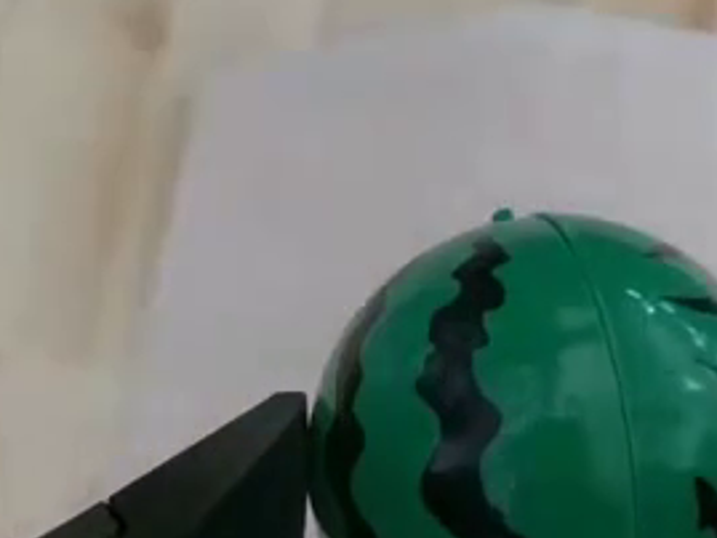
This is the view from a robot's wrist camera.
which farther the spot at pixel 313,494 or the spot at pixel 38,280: The spot at pixel 38,280.
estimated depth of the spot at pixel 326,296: 10.6 in.
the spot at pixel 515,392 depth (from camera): 3.5 in.
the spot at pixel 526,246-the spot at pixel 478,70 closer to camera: The spot at pixel 526,246.
